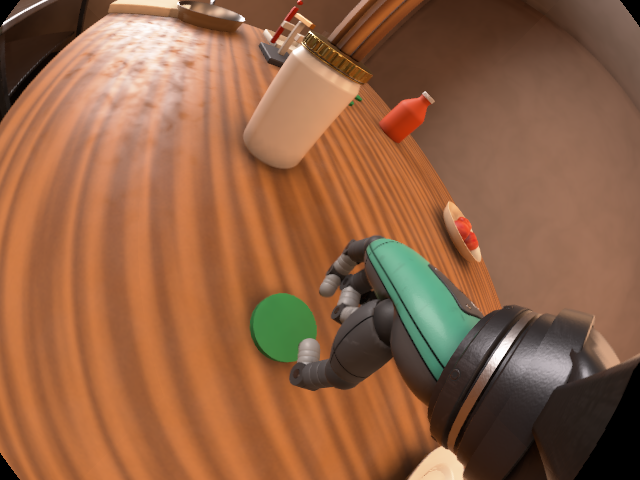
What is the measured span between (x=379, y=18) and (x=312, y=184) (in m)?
0.253

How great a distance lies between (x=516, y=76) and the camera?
1336 millimetres

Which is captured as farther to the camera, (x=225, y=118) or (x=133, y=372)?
(x=225, y=118)

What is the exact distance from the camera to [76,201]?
0.430 ft

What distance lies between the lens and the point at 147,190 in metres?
0.188

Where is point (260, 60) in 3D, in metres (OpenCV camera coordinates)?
(-0.166, -0.501, 0.496)

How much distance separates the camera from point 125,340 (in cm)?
12.3

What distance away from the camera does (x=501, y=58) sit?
1387 millimetres

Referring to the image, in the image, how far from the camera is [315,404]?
7.48 inches

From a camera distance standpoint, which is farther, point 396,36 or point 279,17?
point 396,36

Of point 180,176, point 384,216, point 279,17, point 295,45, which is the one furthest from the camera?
point 279,17

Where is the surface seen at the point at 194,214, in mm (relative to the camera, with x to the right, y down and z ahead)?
(-128, -26, 212)

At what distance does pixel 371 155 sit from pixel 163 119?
475 mm

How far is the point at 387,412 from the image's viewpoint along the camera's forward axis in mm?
228

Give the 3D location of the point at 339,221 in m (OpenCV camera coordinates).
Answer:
(0.029, -0.028, 0.345)

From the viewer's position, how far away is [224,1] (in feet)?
4.357

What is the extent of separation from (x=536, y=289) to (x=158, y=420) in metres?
2.634

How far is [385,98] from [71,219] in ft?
10.826

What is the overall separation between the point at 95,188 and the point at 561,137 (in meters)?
2.836

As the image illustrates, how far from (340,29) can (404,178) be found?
501 millimetres

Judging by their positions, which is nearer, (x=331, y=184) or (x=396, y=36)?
(x=331, y=184)

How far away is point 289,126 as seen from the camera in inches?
10.04

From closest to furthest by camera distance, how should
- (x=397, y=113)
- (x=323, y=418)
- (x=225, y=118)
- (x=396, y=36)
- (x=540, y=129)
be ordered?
(x=323, y=418) < (x=225, y=118) < (x=397, y=113) < (x=540, y=129) < (x=396, y=36)
